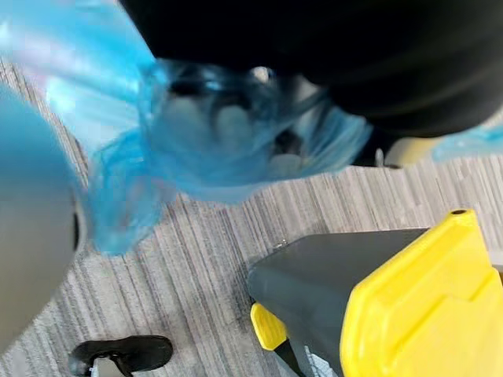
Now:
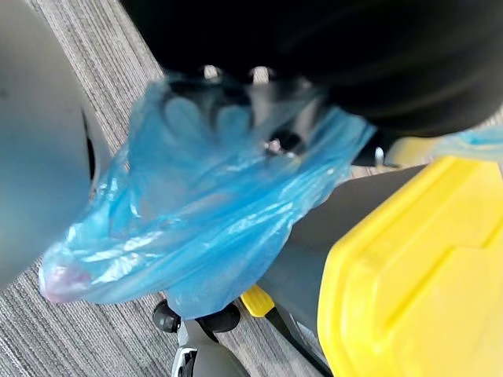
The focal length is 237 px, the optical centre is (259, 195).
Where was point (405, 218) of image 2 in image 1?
[409, 272]
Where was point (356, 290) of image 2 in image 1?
[372, 322]
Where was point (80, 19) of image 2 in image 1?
hidden
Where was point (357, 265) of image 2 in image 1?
[374, 303]
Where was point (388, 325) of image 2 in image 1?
[395, 352]
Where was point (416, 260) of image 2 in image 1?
[416, 304]
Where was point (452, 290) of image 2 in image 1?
[443, 332]
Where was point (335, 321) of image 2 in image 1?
[355, 345]
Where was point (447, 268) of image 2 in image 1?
[440, 314]
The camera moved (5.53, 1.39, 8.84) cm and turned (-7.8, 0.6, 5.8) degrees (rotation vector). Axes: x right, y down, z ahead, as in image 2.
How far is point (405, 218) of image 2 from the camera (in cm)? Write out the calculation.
Match in image 1: (409, 272)
Lens distortion: small
Corrected for the turn = (409, 272) rotated by (7.8, -0.6, -5.8) degrees = (406, 223)
Shift in y = 223 - 218 = 5 px, too small to triangulate
Depth by eye: about 22.1 cm
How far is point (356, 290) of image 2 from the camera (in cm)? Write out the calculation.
Match in image 1: (372, 322)
Lens distortion: small
Corrected for the turn = (372, 322) rotated by (7.8, -0.6, -5.8) degrees = (373, 272)
Shift in y = 272 - 290 = -18 px
Pixels from centre = 272 - 195 = 77 px
Depth = (focal length * move down - pixels from centre * move ahead) / shift = (237 * 1.39 - 77 * 8.84) / (-18) = (329.43 - 680.68) / (-18) = -351.25 / (-18) = 19.5 cm
